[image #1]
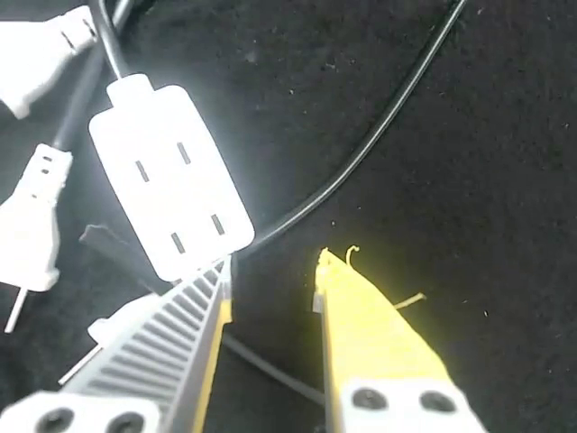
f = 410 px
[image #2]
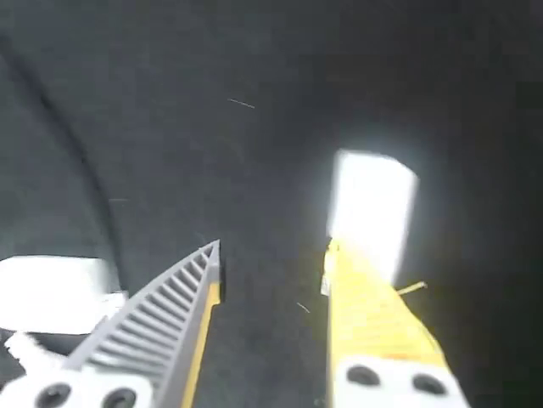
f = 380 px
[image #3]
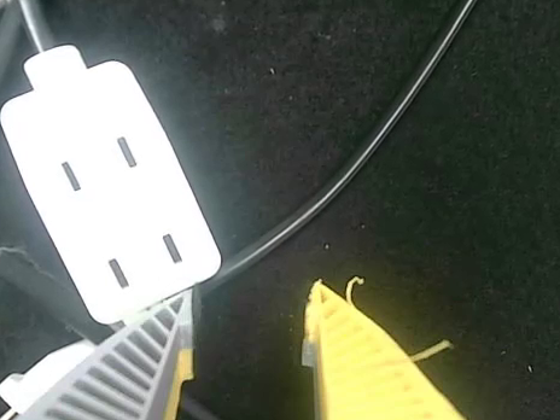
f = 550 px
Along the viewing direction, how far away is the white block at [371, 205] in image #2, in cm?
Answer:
16.7 centimeters, roughly.
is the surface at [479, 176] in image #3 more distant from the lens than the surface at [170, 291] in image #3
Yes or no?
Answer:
yes
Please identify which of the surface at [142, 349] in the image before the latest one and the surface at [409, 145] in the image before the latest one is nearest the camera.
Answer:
The closer one is the surface at [142, 349] in the image before the latest one.
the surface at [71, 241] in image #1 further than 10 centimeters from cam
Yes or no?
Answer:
yes
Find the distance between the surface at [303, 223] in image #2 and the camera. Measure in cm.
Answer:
It's roughly 17.1 centimeters from the lens.
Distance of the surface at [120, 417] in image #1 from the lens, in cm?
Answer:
Maybe 6.6 centimeters.
